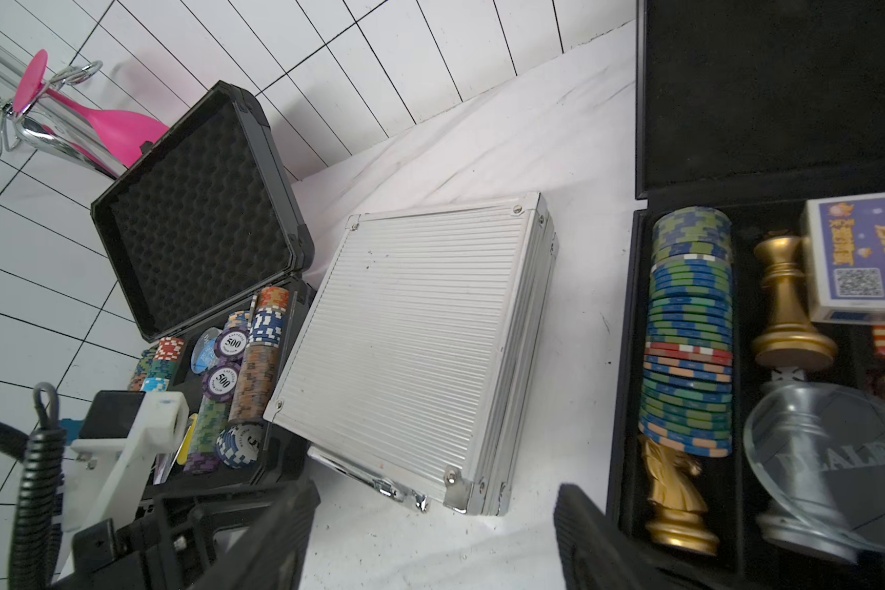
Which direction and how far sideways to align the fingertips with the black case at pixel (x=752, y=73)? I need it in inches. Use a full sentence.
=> The TCP must translate sideways to align with the black case at pixel (x=752, y=73), by 7.1 in right.
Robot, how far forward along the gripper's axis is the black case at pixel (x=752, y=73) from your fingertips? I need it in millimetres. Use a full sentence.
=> Projected onto the approach axis, the distance from the fingertips to the black case at pixel (x=752, y=73) comes to 171 mm.
